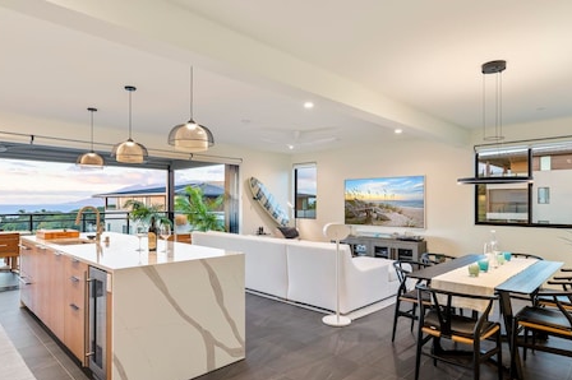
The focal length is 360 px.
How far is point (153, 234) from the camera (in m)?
3.342
